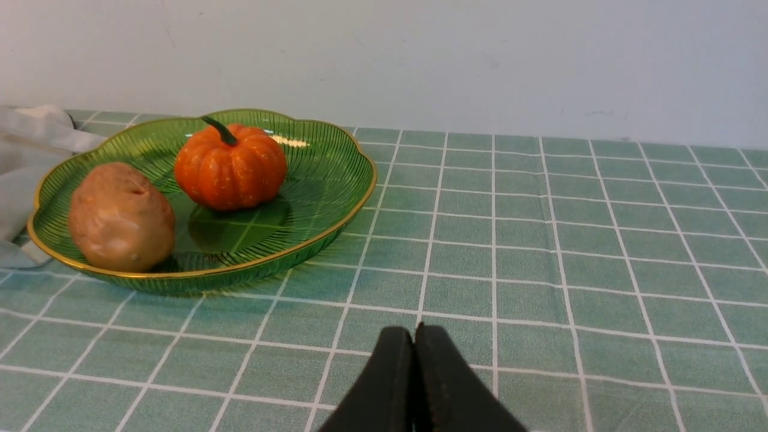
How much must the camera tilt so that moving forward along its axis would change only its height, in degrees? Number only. 56
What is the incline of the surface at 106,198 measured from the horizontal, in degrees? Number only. 21
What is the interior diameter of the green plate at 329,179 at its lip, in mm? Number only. 227
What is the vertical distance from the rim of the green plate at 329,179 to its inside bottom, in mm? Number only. 37
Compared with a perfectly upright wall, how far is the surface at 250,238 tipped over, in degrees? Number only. 89
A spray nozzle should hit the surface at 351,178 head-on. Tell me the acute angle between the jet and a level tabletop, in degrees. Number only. 41
